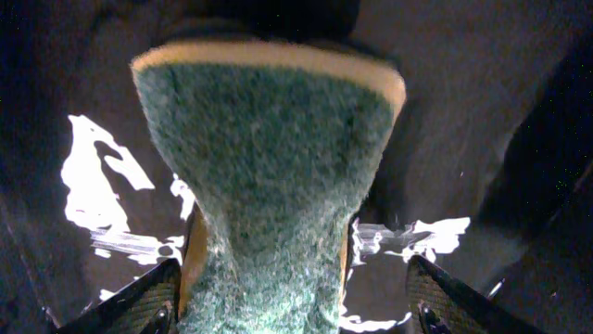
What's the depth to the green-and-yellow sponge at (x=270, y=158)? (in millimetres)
59 millimetres

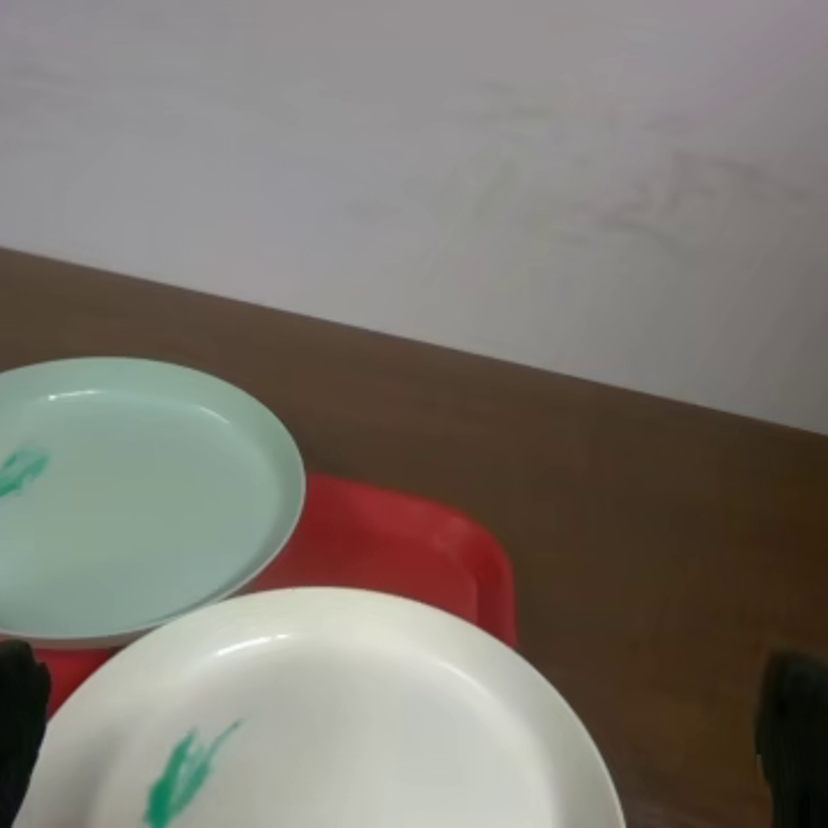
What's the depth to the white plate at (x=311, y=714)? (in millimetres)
279 millimetres

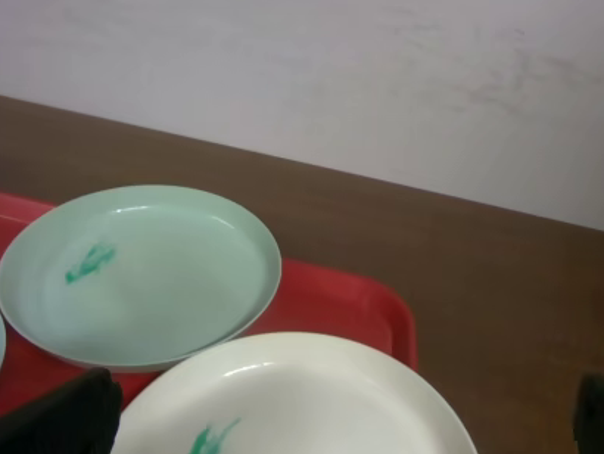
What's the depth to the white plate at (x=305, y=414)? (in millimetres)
279 millimetres

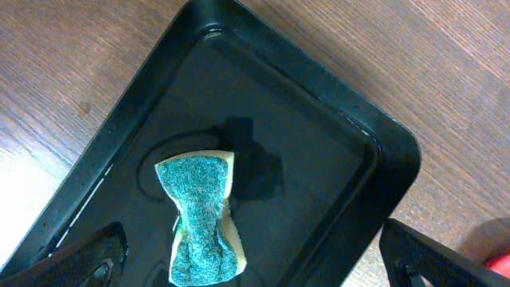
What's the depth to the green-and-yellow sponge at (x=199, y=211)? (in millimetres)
174 millimetres

